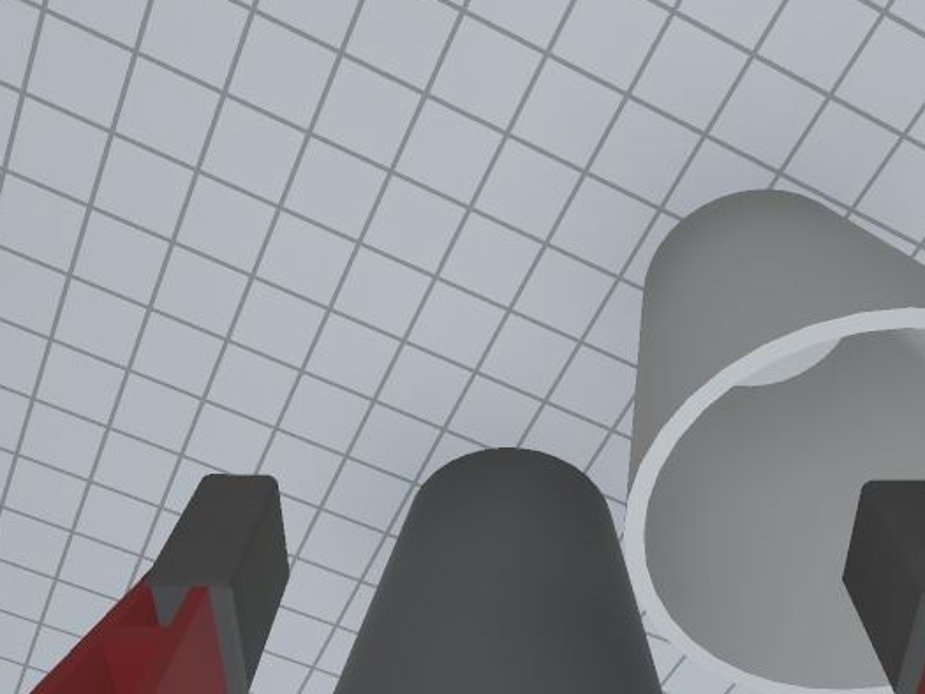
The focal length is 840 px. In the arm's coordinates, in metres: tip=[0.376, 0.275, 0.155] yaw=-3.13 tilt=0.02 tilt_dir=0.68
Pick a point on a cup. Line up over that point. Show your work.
Cup: pixel (504, 589)
Where the gripper would land: (560, 278)
Offset right in the picture ~ -0.010 m
Offset up in the picture ~ -0.042 m
Picture right, in the arm's axes = (cos(yaw), sin(yaw)) = (cos(-3.13), sin(-3.13)) = (-1.000, -0.012)
Picture up, in the arm's axes = (-sin(yaw), cos(yaw)) = (0.012, -1.000)
Move = offset right * picture right + offset up * picture up = -0.010 * (-1.000, -0.012) + (-0.042) * (0.012, -1.000) = (0.009, 0.042) m
Goal = tip + move = (0.376, 0.275) + (0.009, 0.042) = (0.385, 0.317) m
Distance to move = sqrt(0.009**2 + 0.042**2) = 0.043 m
Lined up before the move (within 0.02 m)? 0.043 >= 0.02, so no
